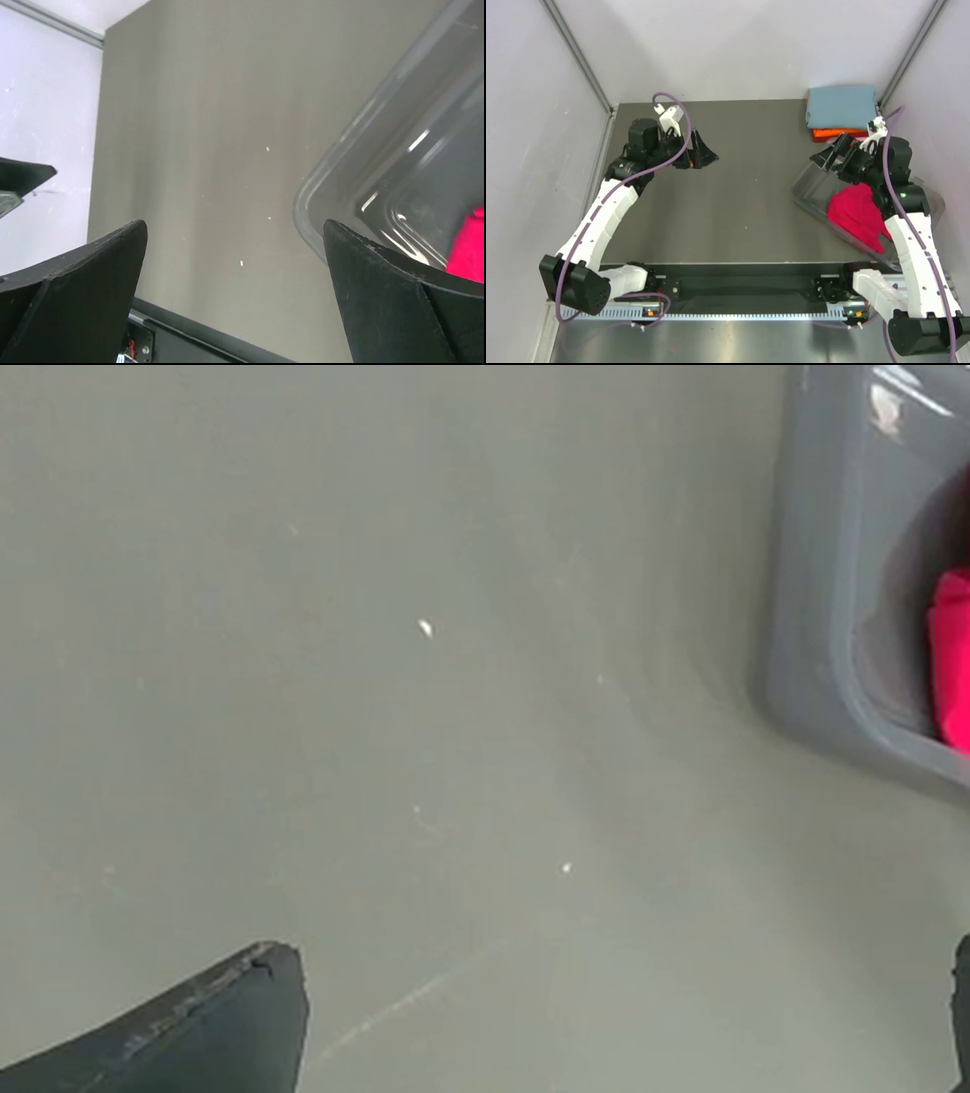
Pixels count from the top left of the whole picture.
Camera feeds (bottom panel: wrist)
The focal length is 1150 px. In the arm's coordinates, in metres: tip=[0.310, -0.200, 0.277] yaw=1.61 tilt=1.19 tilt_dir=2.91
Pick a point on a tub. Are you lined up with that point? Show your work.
Tub: pixel (831, 556)
Going straight down, the gripper lands at: (181, 1040)
Gap right in the picture ≈ 0.251 m
Gap up in the picture ≈ 0.215 m
Picture right, in the arm's axes = (cos(yaw), sin(yaw)) = (cos(1.61), sin(1.61)) = (-0.039, 0.999)
Picture up, in the arm's axes = (-sin(yaw), cos(yaw)) = (-0.999, -0.039)
Move = gap right × picture right + gap up × picture up = 0.251 × (-0.039, 0.999) + 0.215 × (-0.999, -0.039) = (-0.225, 0.242) m
New position = tip + move = (0.310, -0.200) + (-0.225, 0.242) = (0.085, 0.042) m
Distance to move = √((-0.225)² + 0.242²) = 0.330 m
Lined up (within 0.02 m)? 0.330 ≥ 0.02, so no
